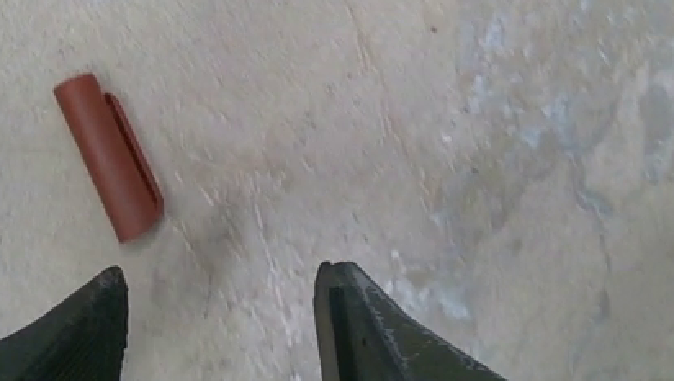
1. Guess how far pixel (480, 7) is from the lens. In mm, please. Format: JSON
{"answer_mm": 210}
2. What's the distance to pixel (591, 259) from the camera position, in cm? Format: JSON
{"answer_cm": 22.6}
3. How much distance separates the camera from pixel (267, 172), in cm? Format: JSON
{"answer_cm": 19.1}
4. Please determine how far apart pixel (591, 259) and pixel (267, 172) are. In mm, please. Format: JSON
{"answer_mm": 107}
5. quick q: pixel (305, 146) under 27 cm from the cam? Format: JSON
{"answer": true}
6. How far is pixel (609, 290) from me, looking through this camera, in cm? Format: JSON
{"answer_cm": 22.9}
